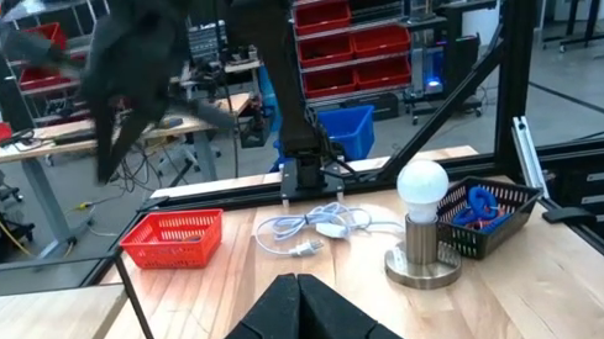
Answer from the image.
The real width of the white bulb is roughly 54 mm.
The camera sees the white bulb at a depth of 474 mm.
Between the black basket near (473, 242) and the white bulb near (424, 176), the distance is 128 mm.
